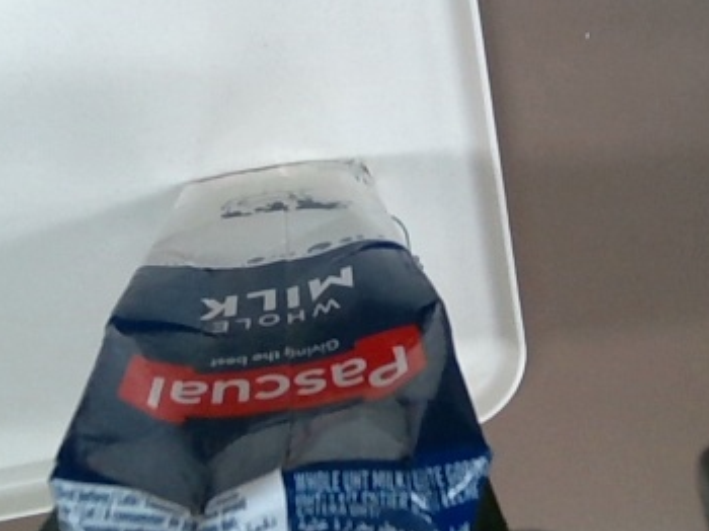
Q: What's the depth to pixel (69, 410)? (Unit: cm) No need to be exact. Digits only.
A: 34
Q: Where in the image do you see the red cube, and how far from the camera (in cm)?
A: Not in frame
Q: For this image, determine the depth of the milk seen at (274, 406). (Unit: cm) No need to be exact. Digits only.
A: 13
Q: How much distance separates the camera from pixel (179, 296)? (Unit: cm) No need to be exact. Digits only.
A: 17
